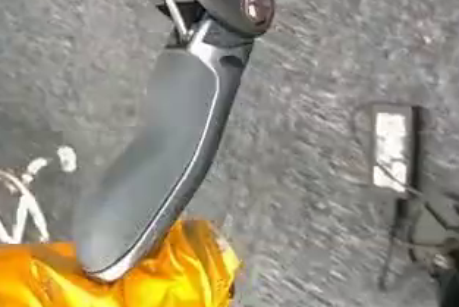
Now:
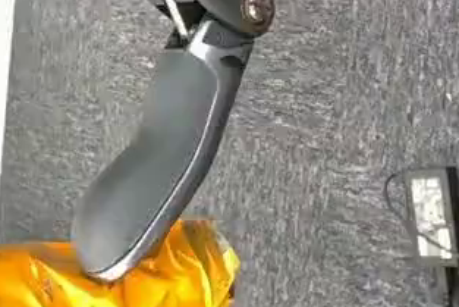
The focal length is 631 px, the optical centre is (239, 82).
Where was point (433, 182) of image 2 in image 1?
[398, 119]
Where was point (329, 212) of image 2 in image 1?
[294, 132]
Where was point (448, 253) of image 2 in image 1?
[400, 186]
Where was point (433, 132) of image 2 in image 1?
[405, 71]
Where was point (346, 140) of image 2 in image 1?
[322, 66]
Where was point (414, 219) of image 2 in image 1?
[374, 150]
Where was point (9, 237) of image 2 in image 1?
out of view
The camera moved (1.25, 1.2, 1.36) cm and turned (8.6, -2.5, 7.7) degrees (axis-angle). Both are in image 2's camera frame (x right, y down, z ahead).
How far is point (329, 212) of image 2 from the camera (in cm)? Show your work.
Match in image 1: (294, 132)
Lens distortion: small
With the camera's turn undone = (294, 132) rotated by (-8.6, 2.5, -7.7) degrees = (336, 219)
Disparity in x = 336 − 329 = 7 px, too small to triangulate
Estimated depth ≈ 81.5 cm
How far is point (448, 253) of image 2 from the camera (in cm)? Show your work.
Match in image 1: (400, 186)
Lens distortion: small
With the camera's turn undone = (400, 186) rotated by (-8.6, 2.5, -7.7) degrees = (456, 262)
Disparity in y = 262 − 253 = 9 px, too small to triangulate
Estimated depth ≈ 69.1 cm
